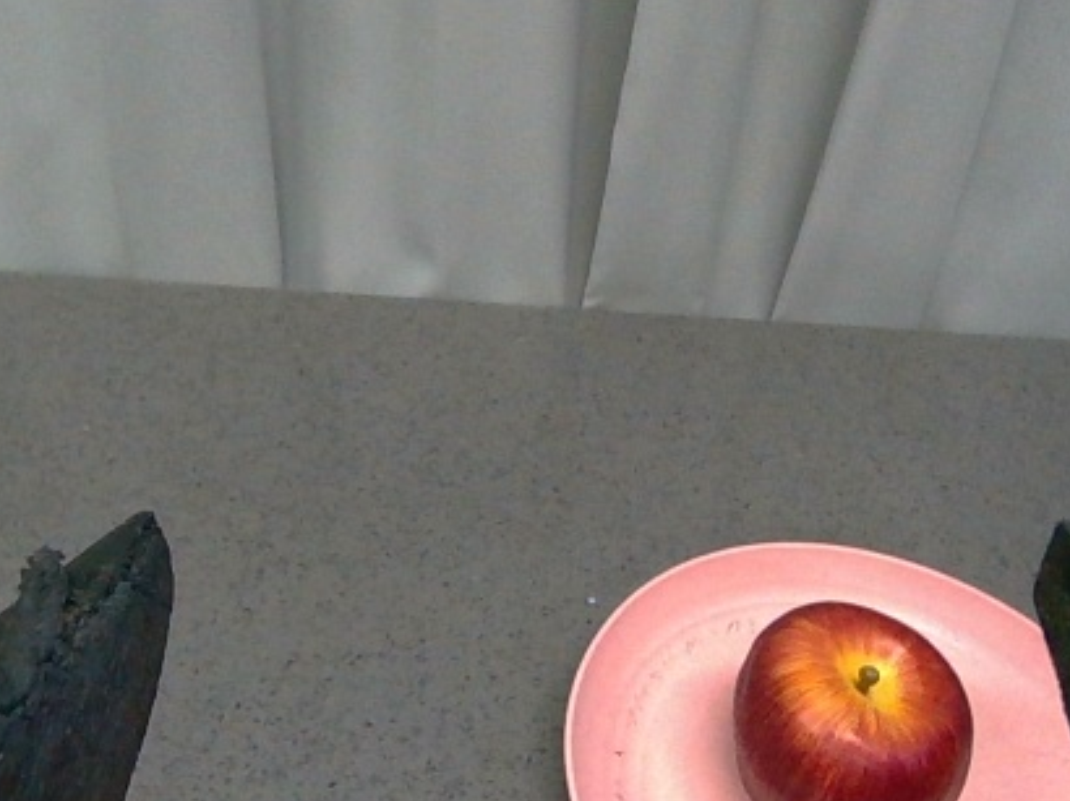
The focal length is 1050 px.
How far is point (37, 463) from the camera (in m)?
0.538
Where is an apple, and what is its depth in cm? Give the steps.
Location: (852, 710)
Edges: (734, 730), (972, 730)
Apparent size = 972 - 734 = 238 px
True size: about 7.7 cm
Depth = focal length * true size / apparent size = 1050 * 7.7 / 238 = 34.0 cm
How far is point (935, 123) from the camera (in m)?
0.609
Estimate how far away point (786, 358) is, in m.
0.659
